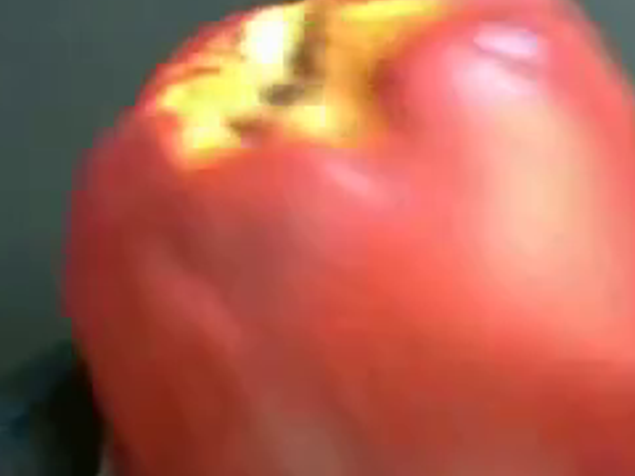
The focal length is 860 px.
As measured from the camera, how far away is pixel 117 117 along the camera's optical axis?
0.144 meters

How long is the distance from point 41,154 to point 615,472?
0.337 ft

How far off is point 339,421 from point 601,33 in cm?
9.9

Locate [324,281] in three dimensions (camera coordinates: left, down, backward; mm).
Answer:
(-1, 4, -76)

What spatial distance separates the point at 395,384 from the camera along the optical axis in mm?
76

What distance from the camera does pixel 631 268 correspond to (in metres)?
0.083

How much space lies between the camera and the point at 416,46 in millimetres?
82

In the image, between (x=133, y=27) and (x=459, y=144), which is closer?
(x=459, y=144)

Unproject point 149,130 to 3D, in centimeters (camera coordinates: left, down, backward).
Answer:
(1.7, -1.1, -8.7)

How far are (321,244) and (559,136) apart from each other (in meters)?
0.026

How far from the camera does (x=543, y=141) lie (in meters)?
0.081

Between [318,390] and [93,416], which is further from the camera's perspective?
[93,416]

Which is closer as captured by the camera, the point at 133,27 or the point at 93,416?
the point at 93,416

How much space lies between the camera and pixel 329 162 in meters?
0.078

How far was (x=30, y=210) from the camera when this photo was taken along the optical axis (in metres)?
0.143

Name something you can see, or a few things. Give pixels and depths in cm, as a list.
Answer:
- fruit (395, 300): 7.6 cm

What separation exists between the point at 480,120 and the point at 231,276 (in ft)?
0.089

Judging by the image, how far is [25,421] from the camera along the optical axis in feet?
0.277
